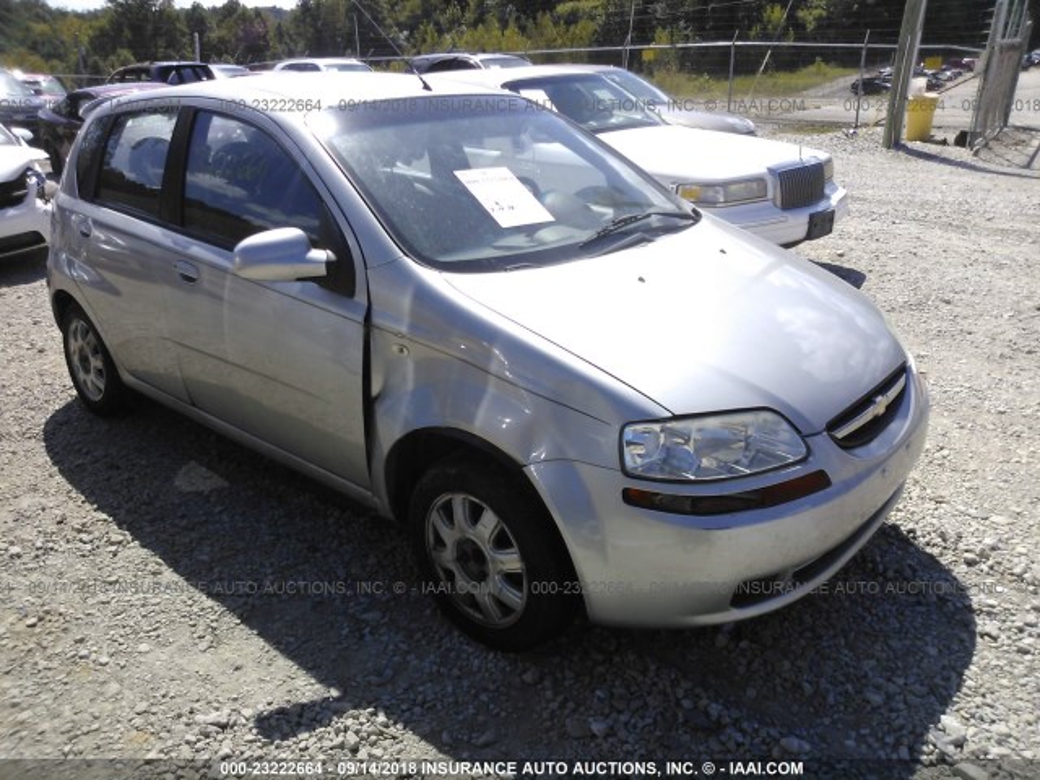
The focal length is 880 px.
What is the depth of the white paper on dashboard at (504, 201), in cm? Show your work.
Endpoints: (454, 171), (554, 220)
Real size ≈ 41.4 cm
Apparent size = √((554 - 454)² + (220 - 171)²) = 111 px
Depth = focal length × real size / apparent size = 880 × 41.4 / 111 = 328.2 cm
